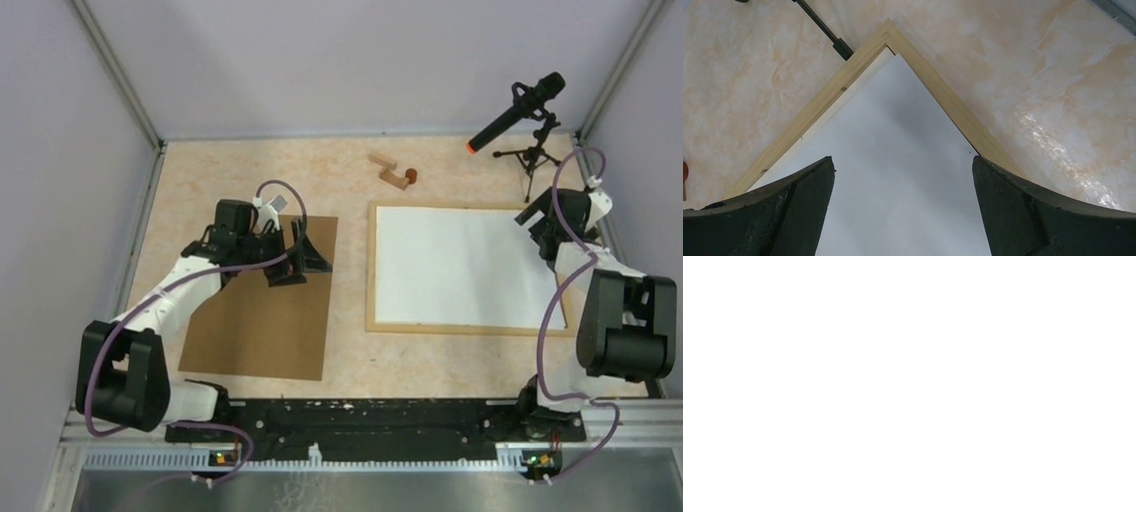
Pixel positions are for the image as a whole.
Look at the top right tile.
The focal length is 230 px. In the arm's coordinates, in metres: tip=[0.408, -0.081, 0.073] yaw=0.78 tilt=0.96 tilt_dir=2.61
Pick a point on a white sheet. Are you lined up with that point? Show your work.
White sheet: pixel (896, 160)
Spot straight below the gripper: (926, 156)
Offset right in the picture ≈ -0.027 m
Offset up in the picture ≈ -0.004 m
Picture right, in the arm's axes = (cos(yaw), sin(yaw)) = (cos(0.78), sin(0.78)) = (0.711, 0.703)
Picture up, in the arm's axes = (-sin(yaw), cos(yaw)) = (-0.703, 0.711)
Move = offset right * picture right + offset up * picture up = -0.027 * (0.711, 0.703) + (-0.004) * (-0.703, 0.711) = (-0.016, -0.022) m
Goal = tip + move = (0.408, -0.081) + (-0.016, -0.022) = (0.392, -0.103) m
Distance to move = sqrt((-0.016)^2 + (-0.022)^2) = 0.027 m
Lined up (within 0.02 m)? 0.027 >= 0.02, so no
